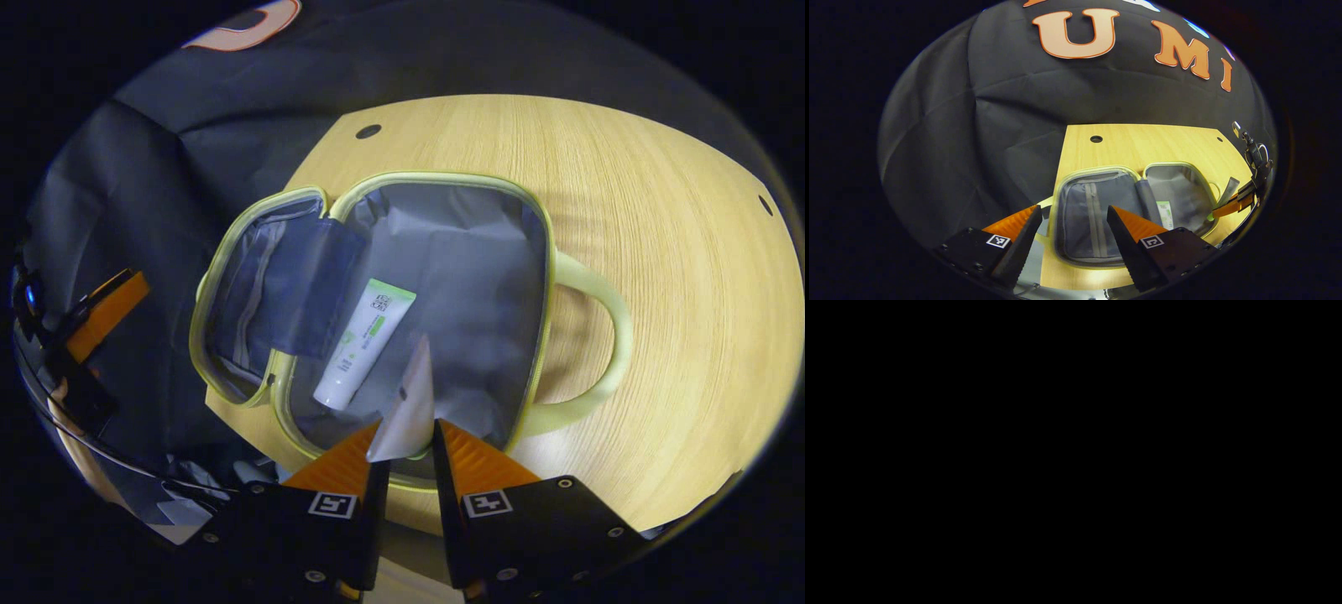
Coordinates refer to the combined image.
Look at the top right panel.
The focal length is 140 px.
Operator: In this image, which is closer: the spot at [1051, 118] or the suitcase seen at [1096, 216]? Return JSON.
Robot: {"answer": "suitcase seen at [1096, 216]"}
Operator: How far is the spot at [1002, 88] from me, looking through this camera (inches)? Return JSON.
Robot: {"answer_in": 19.0}
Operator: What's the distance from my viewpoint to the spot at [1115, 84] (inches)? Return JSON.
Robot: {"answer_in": 20.3}
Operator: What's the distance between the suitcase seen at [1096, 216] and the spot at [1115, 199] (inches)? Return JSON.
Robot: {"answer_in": 2.9}
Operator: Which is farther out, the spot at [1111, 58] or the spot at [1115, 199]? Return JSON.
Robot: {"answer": "spot at [1111, 58]"}
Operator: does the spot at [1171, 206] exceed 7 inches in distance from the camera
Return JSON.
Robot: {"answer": true}
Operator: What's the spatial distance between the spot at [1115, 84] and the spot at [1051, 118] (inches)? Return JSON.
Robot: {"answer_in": 14.5}
